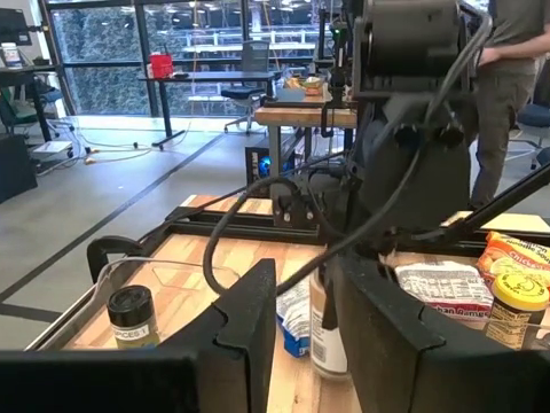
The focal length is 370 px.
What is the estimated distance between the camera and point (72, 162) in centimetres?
414.8

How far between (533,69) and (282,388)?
6.245ft

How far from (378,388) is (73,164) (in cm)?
459.3

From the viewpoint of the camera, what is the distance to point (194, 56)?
4.67 metres

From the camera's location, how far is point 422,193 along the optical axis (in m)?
0.22

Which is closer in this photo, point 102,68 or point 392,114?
point 392,114

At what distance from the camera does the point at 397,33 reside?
256mm

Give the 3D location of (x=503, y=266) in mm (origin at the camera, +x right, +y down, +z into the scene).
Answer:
(330, 87, 529)

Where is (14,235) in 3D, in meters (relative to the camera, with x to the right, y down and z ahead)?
(-1.841, 0.207, 2.602)

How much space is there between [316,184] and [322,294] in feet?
0.35

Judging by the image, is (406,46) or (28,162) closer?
(406,46)

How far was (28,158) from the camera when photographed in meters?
3.38

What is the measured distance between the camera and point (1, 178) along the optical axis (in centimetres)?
315.1

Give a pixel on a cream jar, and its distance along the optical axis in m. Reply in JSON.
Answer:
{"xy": [328, 333], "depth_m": 0.360}

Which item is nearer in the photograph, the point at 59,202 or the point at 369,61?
the point at 369,61

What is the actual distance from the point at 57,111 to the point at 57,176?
1.92m

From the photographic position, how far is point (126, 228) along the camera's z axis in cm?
262.6

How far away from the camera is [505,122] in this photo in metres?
1.75
